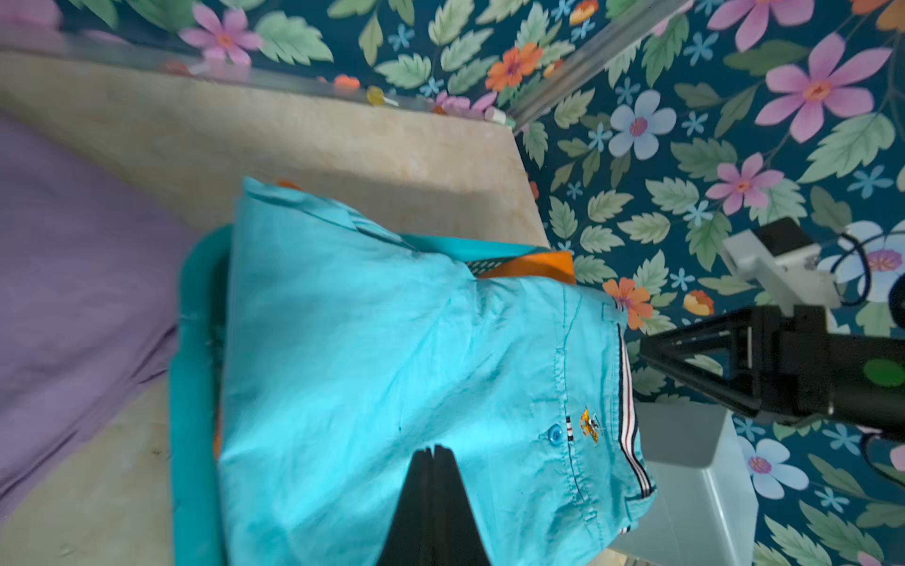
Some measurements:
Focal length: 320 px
> how much sideways and how much vertical for the gripper to target the lilac cloth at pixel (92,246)
Answer in a sentence.
For a straight-on approach to the lilac cloth, shift the end effector 22.2 cm left and 1.7 cm up.
> Please report the distance between the lens and the lilac cloth. Tell me briefly.
The depth of the lilac cloth is 20.0 cm.
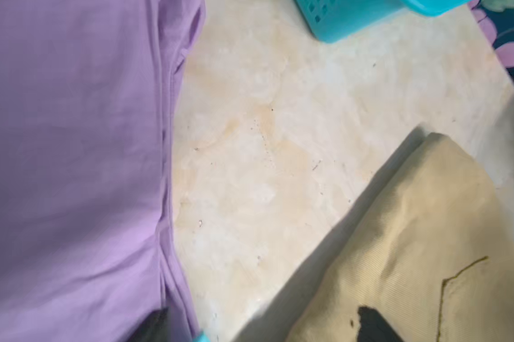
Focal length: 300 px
> how much sideways and how much vertical for the gripper to target the lilac cloth at pixel (25,17)
Answer in a sentence.
For a straight-on approach to the lilac cloth at pixel (25,17), shift the end effector 13.2 cm left and 7.5 cm up.
> Please report the distance between the lens and the tan cloth at pixel (425,264). Answer in a sentence.
The depth of the tan cloth at pixel (425,264) is 25.3 cm.
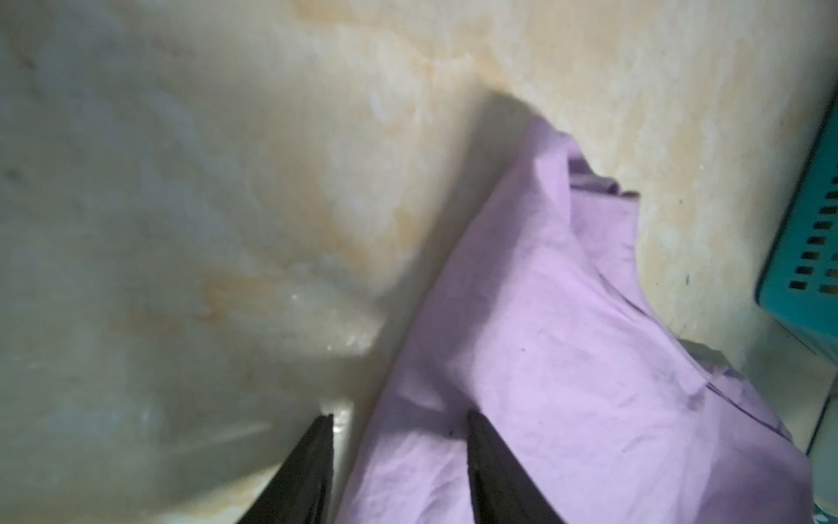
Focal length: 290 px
> how much sideways and how much vertical for the gripper to target the lilac cloth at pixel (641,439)
Answer in a sentence.
For a straight-on approach to the lilac cloth, shift the end effector 12.4 cm right and 6.1 cm down.
> Please report the distance between the lens and the lilac cloth. Tell me briefly.
The depth of the lilac cloth is 15.5 cm.
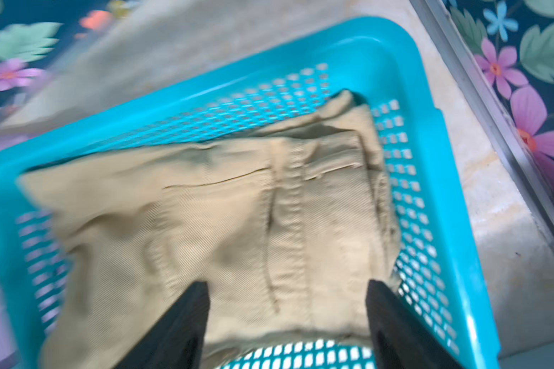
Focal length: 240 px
> Please report the distance between the lens and the tan cloth at pixel (261,214). Answer in a sentence.
The depth of the tan cloth at pixel (261,214) is 21.7 cm.
